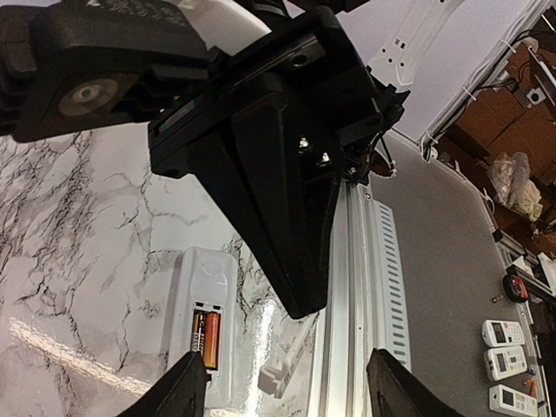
Q: Depth to the spot at (512, 242), please. In m, please. A rough figure will do.
A: 0.60 meters
Q: Which is the more distant of the spot at (508, 137) and the spot at (274, 315)?
A: the spot at (508, 137)
Q: Find the distance between the spot at (38, 162) and the camera. In m, please. A rough figure will do.
A: 0.23 meters
Q: Checking: how far is the spot at (499, 201) from the spot at (508, 137), in m? A rough figure will do.
A: 0.66 meters
Q: closest to cam between the spot at (509, 306) and the spot at (202, 170)?
A: the spot at (202, 170)
Q: What distance is the spot at (499, 201) from the camera at, in m? A rough figure will do.
A: 1.50 meters
Q: need distance the spot at (202, 170) to the spot at (274, 315)
In m, please. A rough figure will do.
A: 0.18 meters
